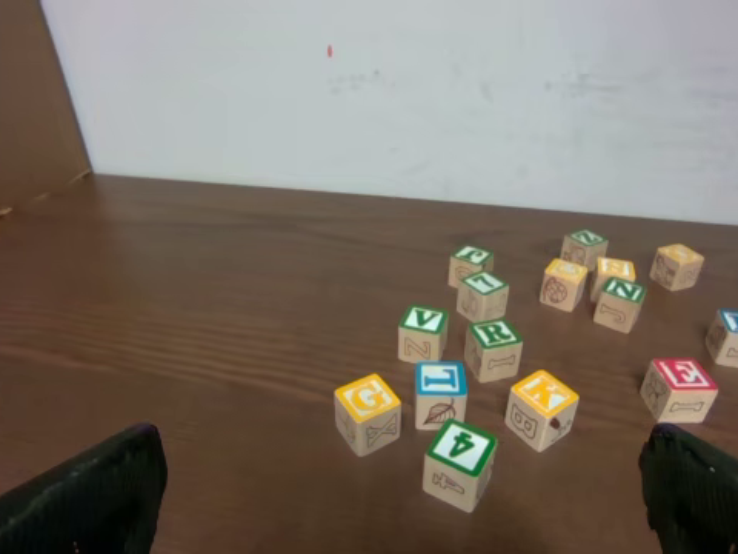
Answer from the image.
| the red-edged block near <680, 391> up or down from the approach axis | Down. |
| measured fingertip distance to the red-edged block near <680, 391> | 27 cm. |
